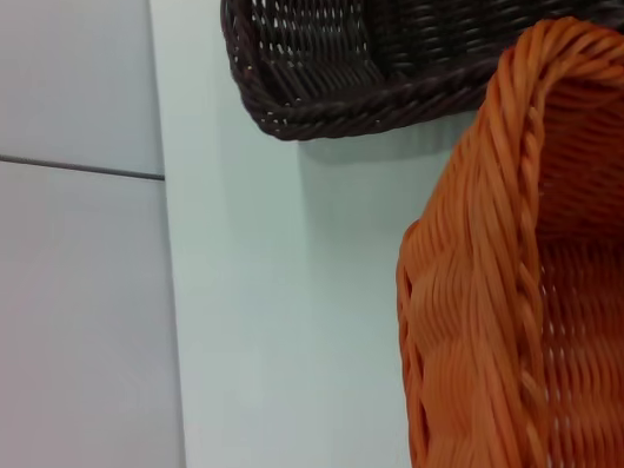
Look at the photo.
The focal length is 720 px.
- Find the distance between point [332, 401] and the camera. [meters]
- Approximately 0.437 m.
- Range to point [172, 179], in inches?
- Approximately 21.5 in.
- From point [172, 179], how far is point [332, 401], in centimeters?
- Approximately 21.6 cm.
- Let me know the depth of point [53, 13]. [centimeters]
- Approximately 52.1 cm.
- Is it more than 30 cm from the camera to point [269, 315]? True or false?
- True.
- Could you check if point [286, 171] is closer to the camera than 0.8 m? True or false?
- True.
